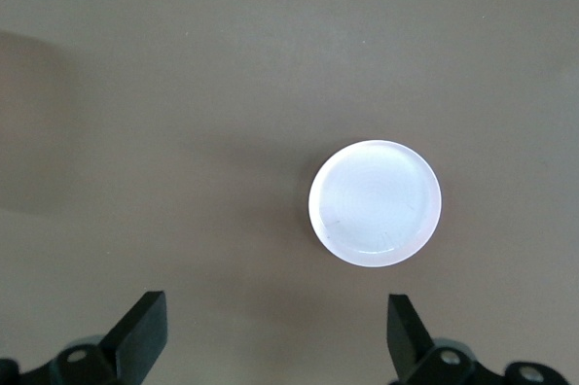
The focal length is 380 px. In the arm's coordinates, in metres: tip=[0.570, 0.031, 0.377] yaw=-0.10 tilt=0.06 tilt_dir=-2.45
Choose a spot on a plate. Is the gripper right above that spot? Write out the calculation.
Plate: at (376, 197)
Spot straight below the gripper: (307, 165)
Offset right in the image ≈ 0.098 m
Offset up in the image ≈ -0.046 m
Image right, in the arm's axes = (cos(yaw), sin(yaw)) = (cos(-0.10), sin(-0.10)) = (0.995, -0.100)
Image up, in the arm's axes = (-sin(yaw), cos(yaw)) = (0.100, 0.995)
Move = offset right * image right + offset up * image up = 0.098 * (0.995, -0.100) + (-0.046) * (0.100, 0.995) = (0.093, -0.056) m
New position = tip + move = (0.570, 0.031) + (0.093, -0.056) = (0.663, -0.025) m
Distance to move = sqrt(0.093^2 + (-0.056)^2) = 0.109 m
Lined up (within 0.02 m)? 0.109 >= 0.02, so no
